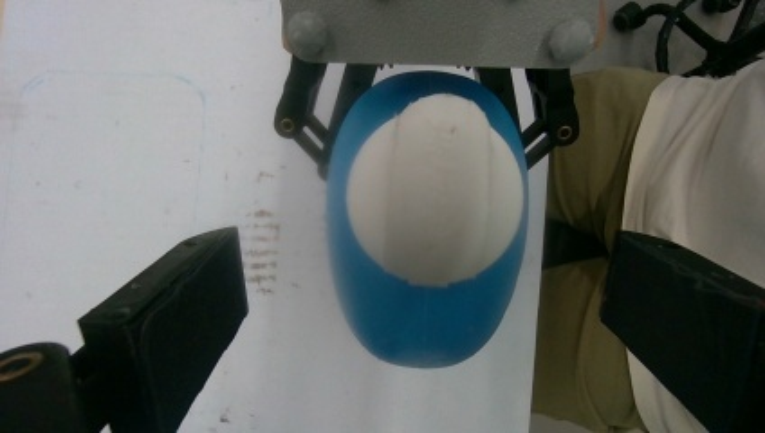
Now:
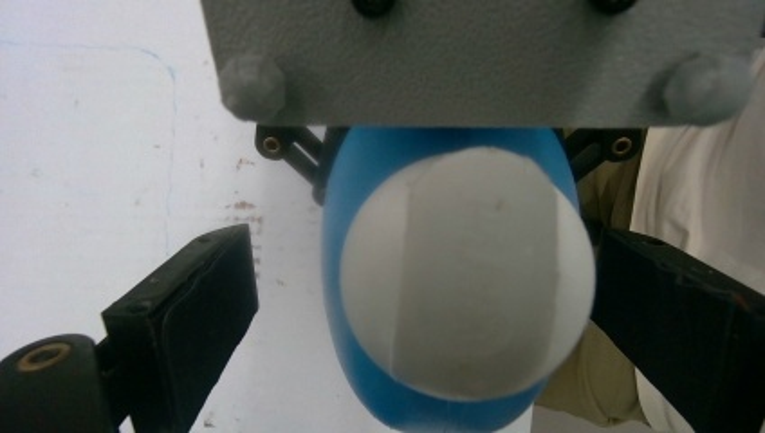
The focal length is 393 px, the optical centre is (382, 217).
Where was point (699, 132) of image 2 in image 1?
[679, 149]
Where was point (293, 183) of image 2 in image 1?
[308, 192]
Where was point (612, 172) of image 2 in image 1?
[602, 188]
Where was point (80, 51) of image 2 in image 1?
[123, 78]
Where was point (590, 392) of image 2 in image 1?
[589, 398]
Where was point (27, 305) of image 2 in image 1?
[64, 305]
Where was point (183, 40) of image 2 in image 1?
[213, 68]
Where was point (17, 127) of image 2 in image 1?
[65, 144]
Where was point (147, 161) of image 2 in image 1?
[177, 174]
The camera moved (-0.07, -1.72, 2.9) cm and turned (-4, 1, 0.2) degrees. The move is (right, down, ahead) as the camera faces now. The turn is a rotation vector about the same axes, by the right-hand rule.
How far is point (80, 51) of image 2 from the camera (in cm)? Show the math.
In image 1: (123, 78)
Lens distortion: small
With the camera's turn undone = (123, 78) rotated by (4, -1, -0.2) degrees = (105, 45)
Disparity in x = 105 - 80 = 25 px
Pixels from centre = 105 - 382 = -277 px
Depth = (focal length × move right - pixels from centre × move ahead) / disparity = (393 × (-0.07) - (-277) × 2.9) / 25 = (-27.51 - (-803.3)) / 25 = 775.79 / 25 = 31.0 cm
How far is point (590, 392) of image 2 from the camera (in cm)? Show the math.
In image 1: (589, 398)
Lens distortion: small
With the camera's turn undone = (589, 398) rotated by (4, -1, -0.2) degrees = (575, 364)
Disparity in y = 364 - 392 = -28 px
Pixels from centre = 364 - 217 = 147 px
Depth = (focal length × move down - pixels from centre × move ahead) / disparity = (393 × (-1.72) - 147 × 2.9) / (-28) = (-675.96 - 426.3) / (-28) = -1102.26 / (-28) = 39.4 cm
